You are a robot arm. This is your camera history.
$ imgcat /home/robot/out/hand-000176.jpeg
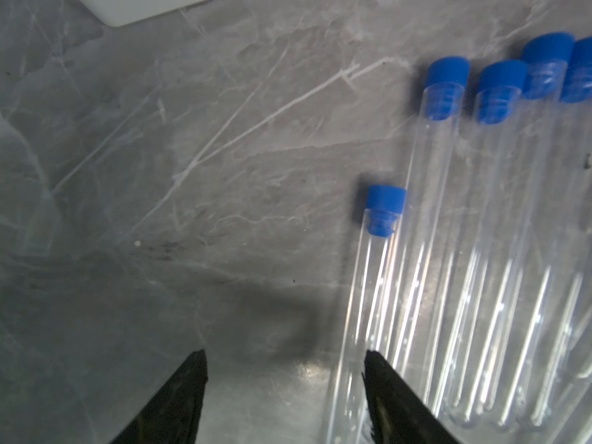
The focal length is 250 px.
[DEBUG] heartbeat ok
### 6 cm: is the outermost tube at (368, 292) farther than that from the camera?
yes

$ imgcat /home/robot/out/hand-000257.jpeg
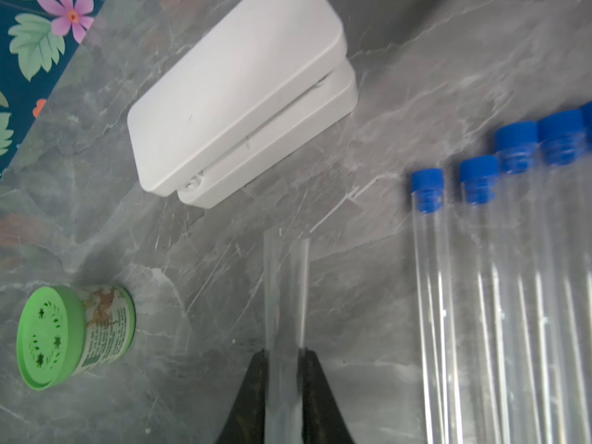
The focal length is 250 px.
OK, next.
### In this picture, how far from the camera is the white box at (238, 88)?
13.4 cm

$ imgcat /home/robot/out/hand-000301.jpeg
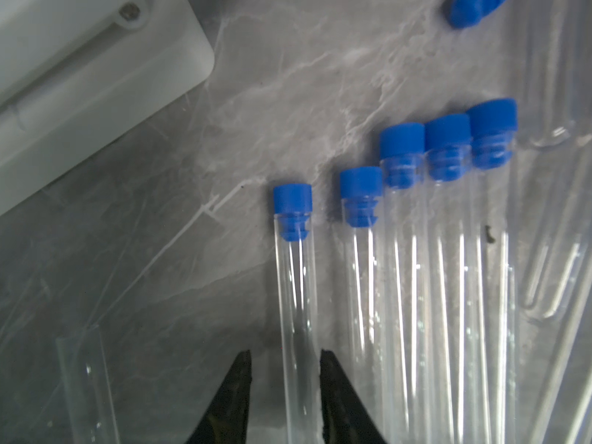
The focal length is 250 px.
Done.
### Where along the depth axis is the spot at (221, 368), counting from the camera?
10.8 cm

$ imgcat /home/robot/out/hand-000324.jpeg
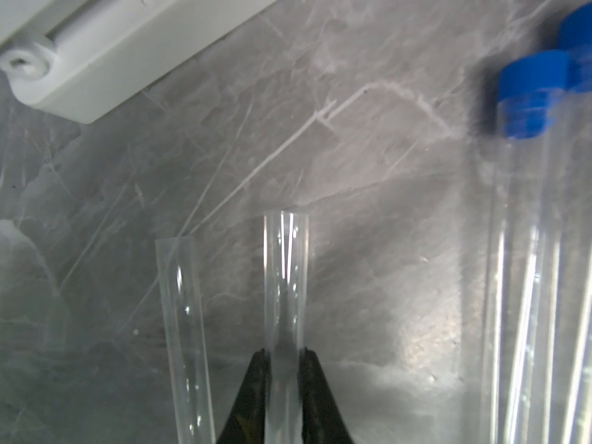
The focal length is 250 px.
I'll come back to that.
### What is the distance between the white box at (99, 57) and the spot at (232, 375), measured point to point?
12.9 cm

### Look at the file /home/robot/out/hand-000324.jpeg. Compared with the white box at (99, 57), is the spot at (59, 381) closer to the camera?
no

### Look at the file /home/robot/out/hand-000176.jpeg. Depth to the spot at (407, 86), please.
11.6 cm

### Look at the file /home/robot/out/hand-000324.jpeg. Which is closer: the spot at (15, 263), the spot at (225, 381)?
the spot at (225, 381)

